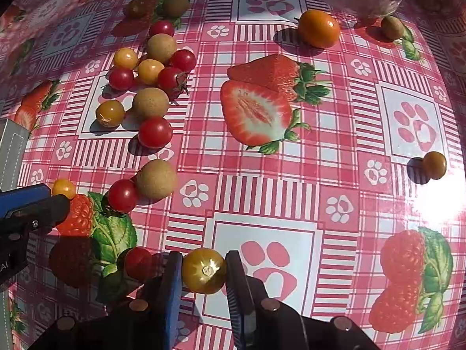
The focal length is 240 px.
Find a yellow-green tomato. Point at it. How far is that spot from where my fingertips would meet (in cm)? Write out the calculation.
Where the fingertips would meet: at (204, 264), depth: about 12.9 cm
Yellow-green tomato: at (204, 270), depth: about 11.1 cm
Forward = object depth - fingertip depth = 11.1 - 12.9 = -1.8 cm
Right of the fingertips: about 0.0 cm
Down from the fingertips: about -0.2 cm
Total distance = sqrt(forward^2 + right^2 + down^2) = sqrt((-1.8)^2 + 0.0^2 + (-0.2)^2) = 1.8 cm
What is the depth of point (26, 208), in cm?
13.0
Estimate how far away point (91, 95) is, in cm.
20.0
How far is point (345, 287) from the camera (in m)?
0.132
